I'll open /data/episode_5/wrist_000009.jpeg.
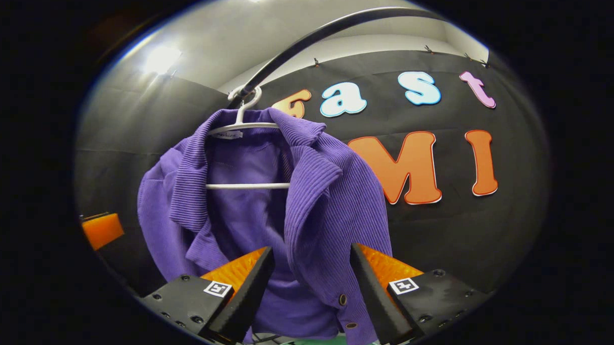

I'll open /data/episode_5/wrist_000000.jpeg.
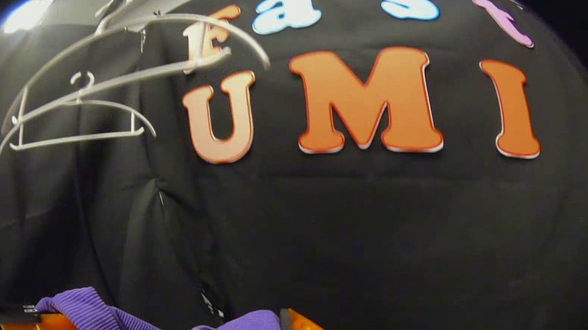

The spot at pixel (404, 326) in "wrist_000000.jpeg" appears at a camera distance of 54.2 cm.
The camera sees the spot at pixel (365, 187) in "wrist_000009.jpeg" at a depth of 20.2 cm.
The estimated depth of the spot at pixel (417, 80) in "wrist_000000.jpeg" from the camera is 53.3 cm.
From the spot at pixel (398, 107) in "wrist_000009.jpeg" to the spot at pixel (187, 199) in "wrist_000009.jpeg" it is 82.7 cm.
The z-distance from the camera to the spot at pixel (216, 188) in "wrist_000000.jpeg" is 86.0 cm.
